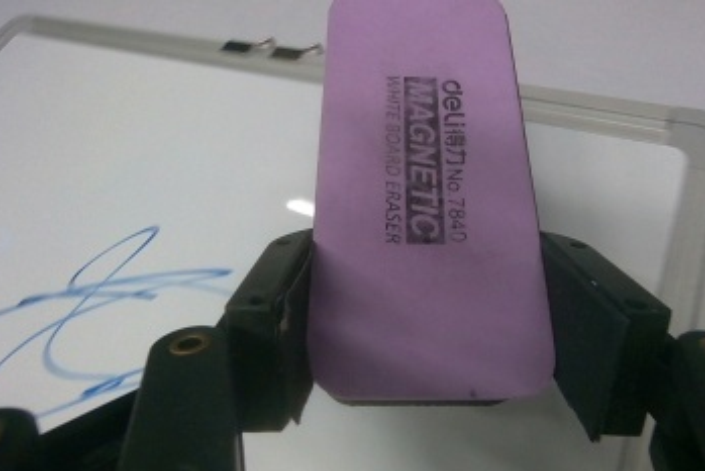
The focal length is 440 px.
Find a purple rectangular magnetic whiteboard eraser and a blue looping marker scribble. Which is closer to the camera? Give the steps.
Purple rectangular magnetic whiteboard eraser: at (431, 324), depth ≈ 8.9 cm
Blue looping marker scribble: at (118, 288), depth ≈ 19.0 cm
Depths: 8.9 < 19.0
Closer to the camera: purple rectangular magnetic whiteboard eraser
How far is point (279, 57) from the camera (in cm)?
22.8
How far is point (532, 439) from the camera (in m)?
0.131
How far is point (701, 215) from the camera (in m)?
0.147
